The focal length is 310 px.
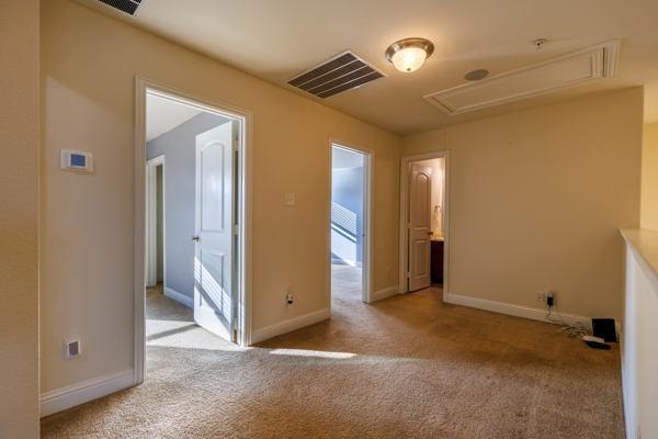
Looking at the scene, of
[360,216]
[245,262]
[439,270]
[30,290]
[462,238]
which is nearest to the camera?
[30,290]

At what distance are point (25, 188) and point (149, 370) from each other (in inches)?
67.3

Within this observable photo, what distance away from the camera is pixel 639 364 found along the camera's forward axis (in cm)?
136

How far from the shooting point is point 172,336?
9.81 ft

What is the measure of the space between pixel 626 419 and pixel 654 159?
4067mm

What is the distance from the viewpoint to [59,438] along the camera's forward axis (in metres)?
1.62

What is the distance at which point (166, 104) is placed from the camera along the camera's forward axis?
3.43 m

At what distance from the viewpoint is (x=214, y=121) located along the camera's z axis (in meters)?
3.50

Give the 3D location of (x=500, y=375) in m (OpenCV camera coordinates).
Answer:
(1.27, 1.16, 2.29)

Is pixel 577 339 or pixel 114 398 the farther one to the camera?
pixel 577 339

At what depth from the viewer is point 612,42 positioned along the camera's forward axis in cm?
219

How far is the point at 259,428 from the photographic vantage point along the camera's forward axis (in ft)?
5.64

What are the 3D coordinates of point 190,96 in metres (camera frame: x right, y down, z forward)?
(-1.06, -0.94, 2.36)

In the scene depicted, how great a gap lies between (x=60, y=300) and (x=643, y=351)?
2939 millimetres

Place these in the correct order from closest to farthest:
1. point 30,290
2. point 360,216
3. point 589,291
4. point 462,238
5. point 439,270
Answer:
point 30,290 → point 589,291 → point 462,238 → point 439,270 → point 360,216

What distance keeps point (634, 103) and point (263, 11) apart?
354cm

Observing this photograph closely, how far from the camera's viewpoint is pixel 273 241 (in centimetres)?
299

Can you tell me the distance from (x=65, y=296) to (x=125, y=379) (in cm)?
68

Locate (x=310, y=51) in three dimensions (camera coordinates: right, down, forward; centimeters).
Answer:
(-14, -129, 236)

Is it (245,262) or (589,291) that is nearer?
(245,262)

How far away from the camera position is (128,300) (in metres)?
2.09

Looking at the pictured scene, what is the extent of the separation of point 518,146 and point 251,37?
3.20 meters

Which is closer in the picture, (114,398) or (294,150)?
(114,398)
